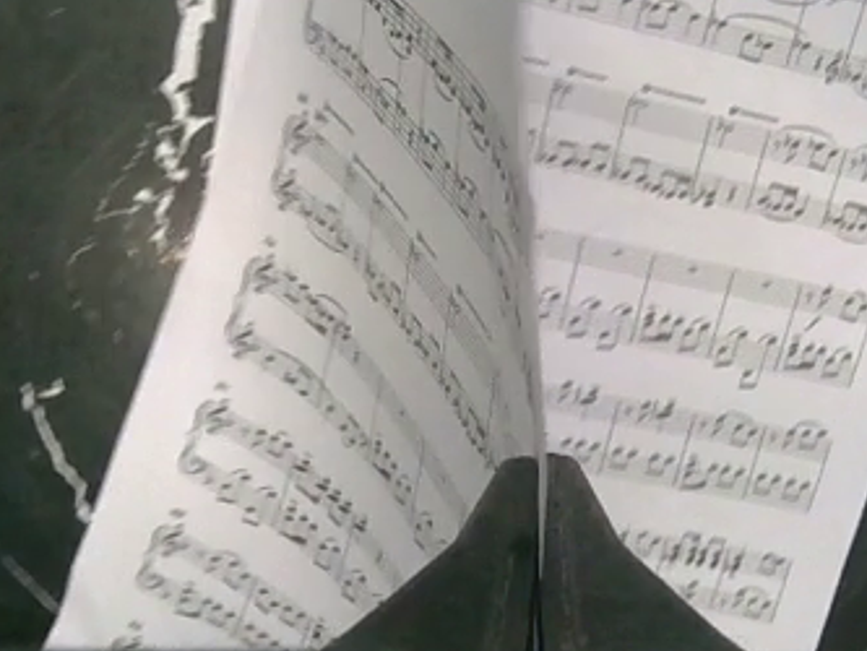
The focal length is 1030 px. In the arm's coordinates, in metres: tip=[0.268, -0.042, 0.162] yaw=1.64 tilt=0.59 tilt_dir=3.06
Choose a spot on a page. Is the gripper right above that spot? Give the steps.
Page: pixel (337, 386)
Going straight down, the gripper lands at: (492, 270)
Error right in the image ≈ -0.045 m
Error up in the image ≈ -0.033 m
Image right, in the arm's axes = (cos(yaw), sin(yaw)) = (cos(1.64), sin(1.64)) = (-0.069, 0.998)
Image up, in the arm's axes = (-sin(yaw), cos(yaw)) = (-0.998, -0.069)
Move = error right * image right + error up * image up = -0.045 * (-0.069, 0.998) + (-0.033) * (-0.998, -0.069) = (0.036, -0.043) m
Target = tip + move = (0.268, -0.042) + (0.036, -0.043) = (0.304, -0.085) m
Length of the move = sqrt(0.036^2 + (-0.043)^2) = 0.056 m
Lined up (within 0.02 m)? 0.056 >= 0.02, so no
